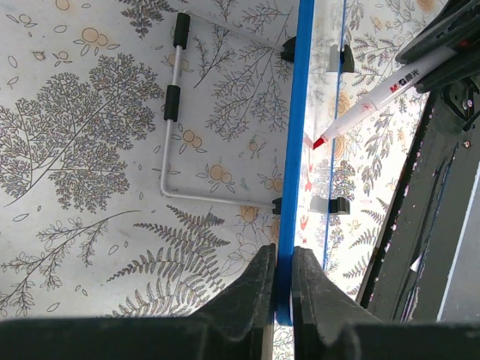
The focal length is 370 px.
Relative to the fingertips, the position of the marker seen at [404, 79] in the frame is higher.
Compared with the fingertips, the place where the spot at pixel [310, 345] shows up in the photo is lower.
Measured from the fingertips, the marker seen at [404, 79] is 10 centimeters away.
